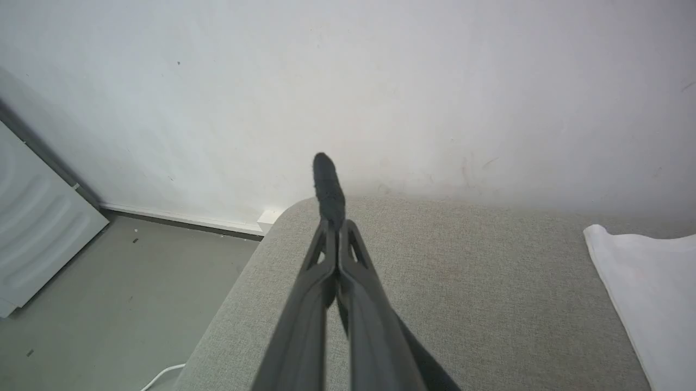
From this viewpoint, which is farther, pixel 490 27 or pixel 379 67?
pixel 379 67

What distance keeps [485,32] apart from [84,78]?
81.0cm

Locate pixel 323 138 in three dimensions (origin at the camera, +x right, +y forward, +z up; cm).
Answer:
(-3.9, 49.6, 9.6)

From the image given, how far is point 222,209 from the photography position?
806 millimetres

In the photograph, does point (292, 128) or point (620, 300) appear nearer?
point (620, 300)

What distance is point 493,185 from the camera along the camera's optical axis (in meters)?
0.450

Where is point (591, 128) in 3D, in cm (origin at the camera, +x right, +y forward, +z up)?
(32.5, 33.7, 8.2)

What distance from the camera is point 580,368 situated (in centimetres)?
21.5

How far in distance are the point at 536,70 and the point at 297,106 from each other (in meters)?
0.347

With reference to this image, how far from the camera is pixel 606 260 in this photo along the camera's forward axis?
28.8cm

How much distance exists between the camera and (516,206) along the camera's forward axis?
18.21 inches

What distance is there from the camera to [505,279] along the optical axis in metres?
0.295

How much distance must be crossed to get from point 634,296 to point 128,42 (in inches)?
31.88

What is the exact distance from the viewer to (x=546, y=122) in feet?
1.155

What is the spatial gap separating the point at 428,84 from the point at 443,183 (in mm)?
188

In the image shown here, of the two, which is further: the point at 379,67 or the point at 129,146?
the point at 129,146

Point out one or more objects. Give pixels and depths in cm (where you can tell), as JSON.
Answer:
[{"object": "garment", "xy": [647, 282]}, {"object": "white cable", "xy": [163, 371]}, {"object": "white ribbed panel", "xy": [38, 228]}, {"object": "pale wall", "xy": [381, 81], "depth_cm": 38.5}, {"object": "grey upholstered cushion", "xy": [461, 282], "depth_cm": 30.1}, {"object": "grey floor", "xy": [135, 282]}]

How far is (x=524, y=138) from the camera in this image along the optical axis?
37.6cm
